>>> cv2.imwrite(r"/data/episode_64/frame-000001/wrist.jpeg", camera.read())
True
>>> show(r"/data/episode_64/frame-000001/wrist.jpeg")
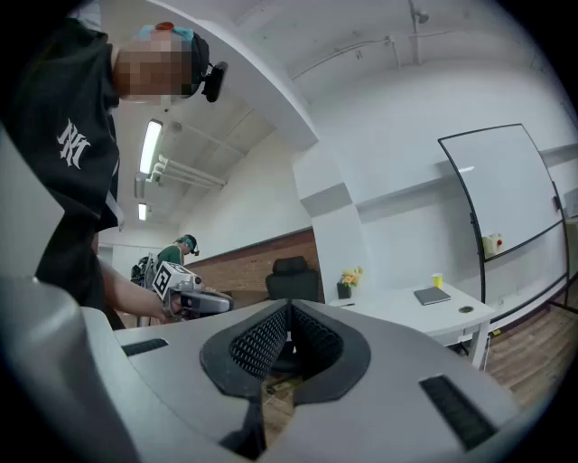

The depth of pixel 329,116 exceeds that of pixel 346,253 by 0.229 m.
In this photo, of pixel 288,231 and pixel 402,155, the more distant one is pixel 288,231.
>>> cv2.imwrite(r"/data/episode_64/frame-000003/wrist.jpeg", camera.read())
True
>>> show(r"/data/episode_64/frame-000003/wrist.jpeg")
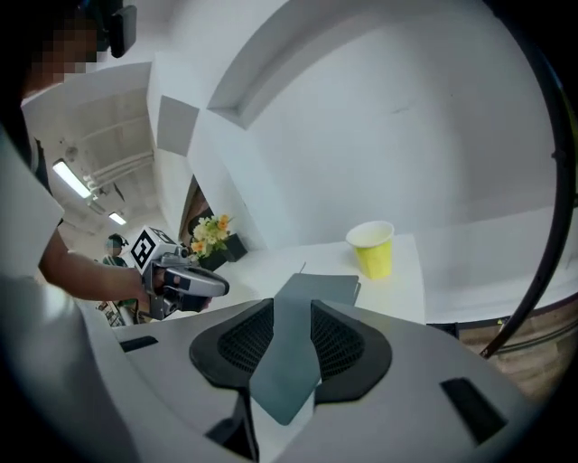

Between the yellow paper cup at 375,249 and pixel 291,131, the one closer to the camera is the yellow paper cup at 375,249.
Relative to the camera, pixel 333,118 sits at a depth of 0.353 m.
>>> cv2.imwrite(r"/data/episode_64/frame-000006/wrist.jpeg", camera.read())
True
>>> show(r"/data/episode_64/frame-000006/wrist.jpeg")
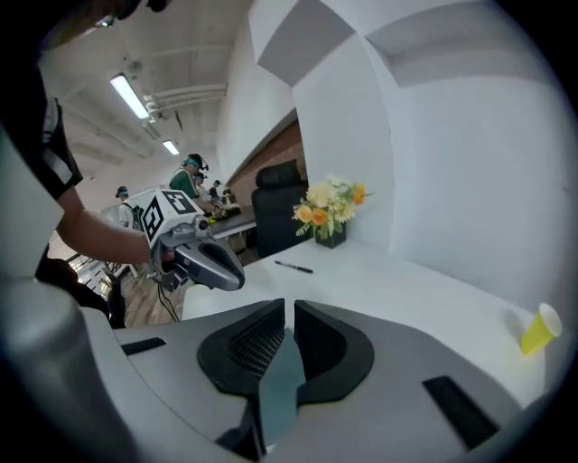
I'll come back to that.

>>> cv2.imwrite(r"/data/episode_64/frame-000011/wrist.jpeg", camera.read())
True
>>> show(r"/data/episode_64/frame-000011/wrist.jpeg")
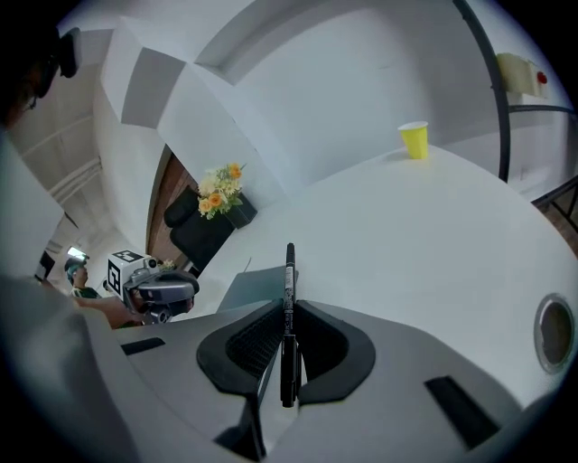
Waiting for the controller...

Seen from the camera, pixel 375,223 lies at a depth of 0.179 m.
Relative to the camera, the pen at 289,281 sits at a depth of 0.119 m.
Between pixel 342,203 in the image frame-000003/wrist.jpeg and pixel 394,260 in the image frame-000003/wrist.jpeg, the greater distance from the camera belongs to pixel 342,203 in the image frame-000003/wrist.jpeg.
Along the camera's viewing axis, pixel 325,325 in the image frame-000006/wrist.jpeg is 0.069 m out.
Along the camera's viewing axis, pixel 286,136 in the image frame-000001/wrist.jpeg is 1.039 m out.
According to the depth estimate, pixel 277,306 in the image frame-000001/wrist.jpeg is 0.100 m from the camera.
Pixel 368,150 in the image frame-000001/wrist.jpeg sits 1.011 m from the camera.
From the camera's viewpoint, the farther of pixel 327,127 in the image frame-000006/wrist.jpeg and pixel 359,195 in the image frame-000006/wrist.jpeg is pixel 327,127 in the image frame-000006/wrist.jpeg.
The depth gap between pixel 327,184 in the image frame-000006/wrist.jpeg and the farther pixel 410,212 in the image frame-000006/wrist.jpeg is 0.076 m.
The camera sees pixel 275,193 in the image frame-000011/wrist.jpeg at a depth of 0.545 m.
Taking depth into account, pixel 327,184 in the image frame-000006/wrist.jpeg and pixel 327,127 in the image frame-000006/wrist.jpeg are 0.305 m apart.
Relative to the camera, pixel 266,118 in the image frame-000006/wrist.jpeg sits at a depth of 0.852 m.
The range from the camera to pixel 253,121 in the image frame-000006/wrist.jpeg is 1.046 m.
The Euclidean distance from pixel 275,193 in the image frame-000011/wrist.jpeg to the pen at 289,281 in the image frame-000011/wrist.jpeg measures 0.477 m.
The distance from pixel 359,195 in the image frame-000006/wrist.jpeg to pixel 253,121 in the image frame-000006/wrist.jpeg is 1.308 m.
